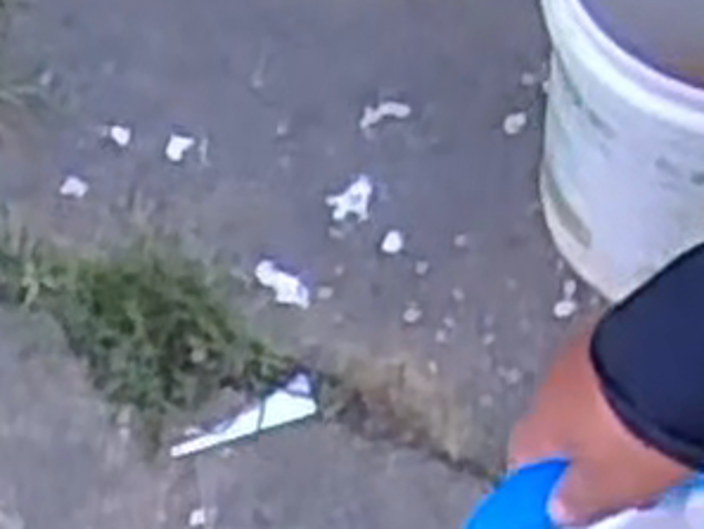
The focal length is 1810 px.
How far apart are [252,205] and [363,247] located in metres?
0.110

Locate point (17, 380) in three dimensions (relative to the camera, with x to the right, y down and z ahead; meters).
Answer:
(-0.291, 0.101, 1.572)

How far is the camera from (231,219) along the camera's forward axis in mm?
1654

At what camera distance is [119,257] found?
1636mm

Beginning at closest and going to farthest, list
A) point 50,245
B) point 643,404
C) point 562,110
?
point 643,404
point 562,110
point 50,245

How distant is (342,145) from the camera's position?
1711 millimetres

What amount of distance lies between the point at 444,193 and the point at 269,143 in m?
0.172

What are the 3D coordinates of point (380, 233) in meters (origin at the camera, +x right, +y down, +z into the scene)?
(0.026, -0.028, 1.662)

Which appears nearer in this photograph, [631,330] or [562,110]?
[631,330]

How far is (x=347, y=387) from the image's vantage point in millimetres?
1583

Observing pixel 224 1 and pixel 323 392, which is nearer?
pixel 323 392

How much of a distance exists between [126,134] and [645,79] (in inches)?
22.34

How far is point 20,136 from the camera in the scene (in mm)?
1696

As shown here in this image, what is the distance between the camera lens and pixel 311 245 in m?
1.654

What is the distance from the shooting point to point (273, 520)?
151.1 cm

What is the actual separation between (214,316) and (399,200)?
0.694ft

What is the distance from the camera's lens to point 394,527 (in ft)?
4.972

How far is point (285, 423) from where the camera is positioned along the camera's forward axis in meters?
1.563

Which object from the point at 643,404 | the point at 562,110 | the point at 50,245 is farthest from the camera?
the point at 50,245

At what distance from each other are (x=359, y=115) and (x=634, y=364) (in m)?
1.045

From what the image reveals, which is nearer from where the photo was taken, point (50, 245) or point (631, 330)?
point (631, 330)

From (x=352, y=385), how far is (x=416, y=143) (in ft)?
0.839

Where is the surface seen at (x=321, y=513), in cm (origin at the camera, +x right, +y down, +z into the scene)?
(-2.6, 20.5, 151.6)
